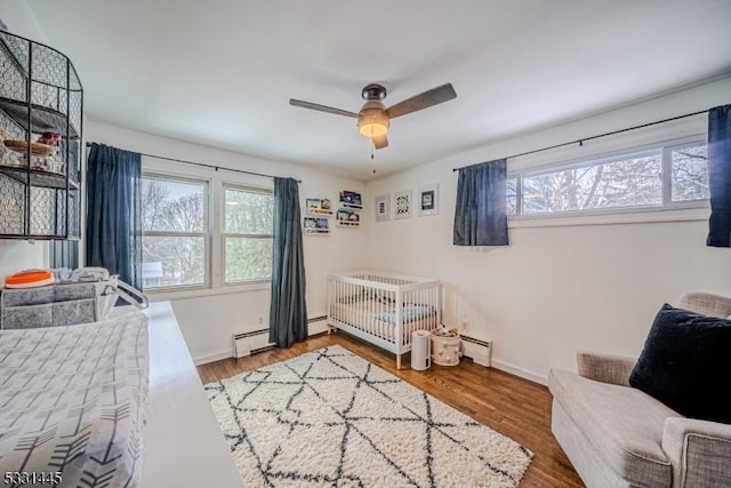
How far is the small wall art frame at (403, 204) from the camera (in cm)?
380.4
